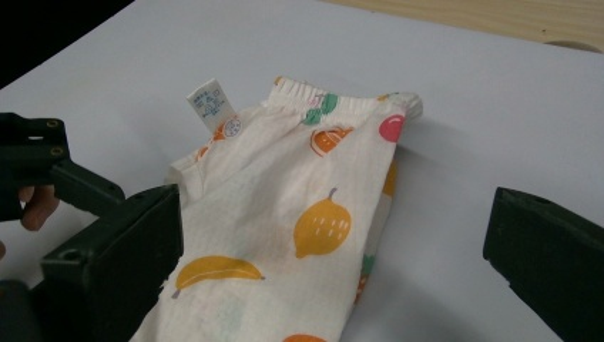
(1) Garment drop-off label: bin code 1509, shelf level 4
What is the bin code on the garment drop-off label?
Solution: Bin code 1509
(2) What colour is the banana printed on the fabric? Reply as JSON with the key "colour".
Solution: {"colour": "yellow"}
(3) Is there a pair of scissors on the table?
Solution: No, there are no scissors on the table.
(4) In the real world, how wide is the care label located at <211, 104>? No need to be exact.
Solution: 2 cm
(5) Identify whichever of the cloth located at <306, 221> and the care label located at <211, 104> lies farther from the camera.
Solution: The care label
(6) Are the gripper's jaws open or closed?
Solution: The gripper's jaws are open.
